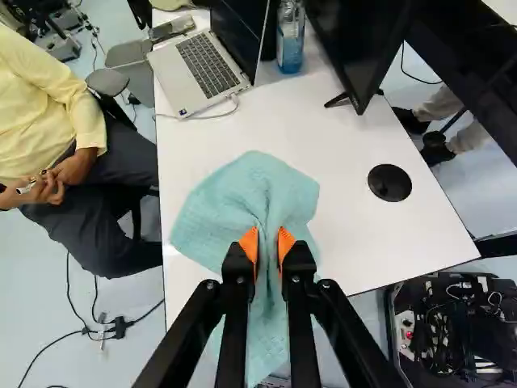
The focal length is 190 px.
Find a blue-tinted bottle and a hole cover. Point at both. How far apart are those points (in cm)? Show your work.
Blue-tinted bottle: at (290, 36), depth ≈ 46.5 cm
Hole cover: at (388, 183), depth ≈ 40.7 cm
Gap in the image plane ≈ 41.4 cm
Depth gap = 46.5 − 40.7 = 5.8 cm
Distance = √(gap in the image plane² + depth gap²) = √(41.4² + 5.8²) = 41.8 cm
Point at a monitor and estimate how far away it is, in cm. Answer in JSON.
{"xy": [363, 41], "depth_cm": 35.9}
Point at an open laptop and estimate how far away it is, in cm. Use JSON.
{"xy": [197, 66], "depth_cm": 56.8}
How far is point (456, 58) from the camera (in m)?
0.41
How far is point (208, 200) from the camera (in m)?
0.21
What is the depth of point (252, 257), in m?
0.14
